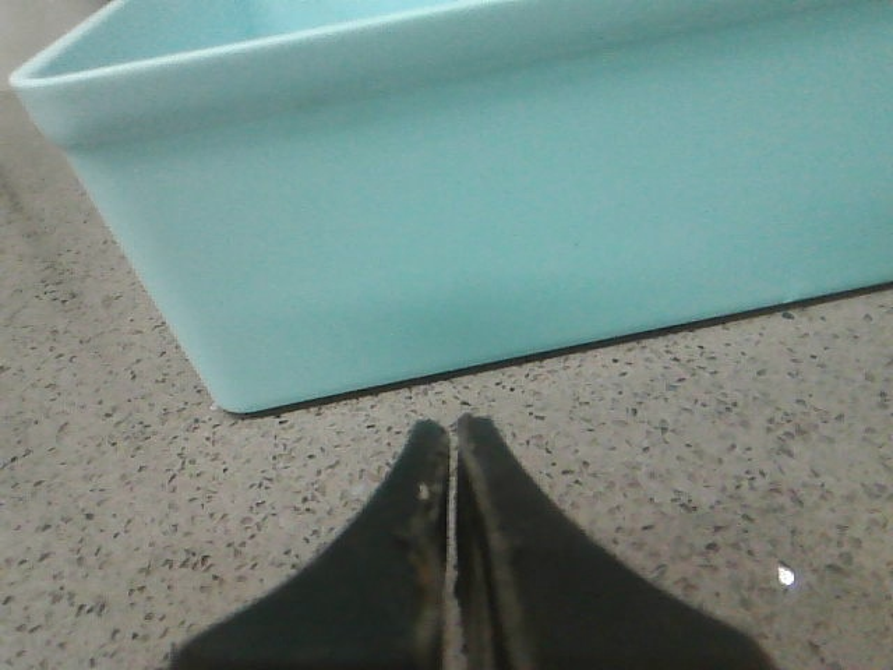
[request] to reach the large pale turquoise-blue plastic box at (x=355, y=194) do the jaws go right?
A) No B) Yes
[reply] A
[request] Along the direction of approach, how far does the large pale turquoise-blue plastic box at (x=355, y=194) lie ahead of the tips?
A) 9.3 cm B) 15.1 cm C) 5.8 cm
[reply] C
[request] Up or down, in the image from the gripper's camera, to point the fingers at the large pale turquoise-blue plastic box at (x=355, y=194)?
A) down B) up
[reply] B
